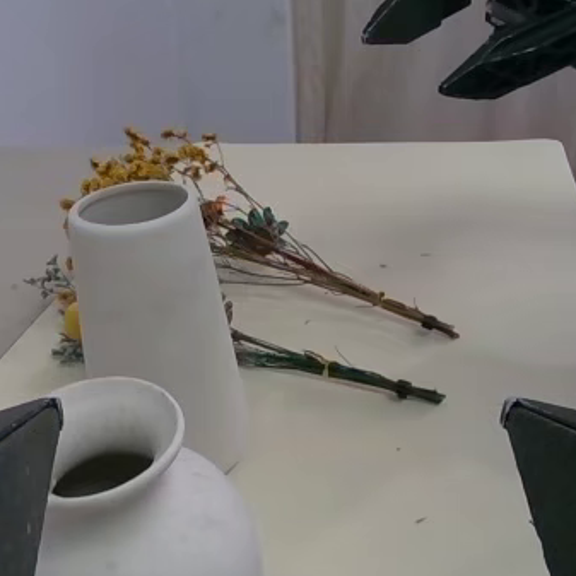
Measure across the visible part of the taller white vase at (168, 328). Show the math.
Actual size ≈ 6.4 cm
Endpoints: (84, 348), (224, 316)
Apparent size = sqrt((224 - 84)^2 + (348 - 316)^2) = 144 px
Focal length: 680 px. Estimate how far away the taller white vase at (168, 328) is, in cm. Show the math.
Depth = focal length * actual size / apparent size = 680 * 6.4 / 144 = 30.2 cm
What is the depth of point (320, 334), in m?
0.436
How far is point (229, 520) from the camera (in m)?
0.184
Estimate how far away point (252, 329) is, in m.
0.448
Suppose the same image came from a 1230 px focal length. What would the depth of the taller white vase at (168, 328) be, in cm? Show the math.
Depth = focal length * actual size / apparent size = 1230 * 6.4 / 144 = 54.7 cm
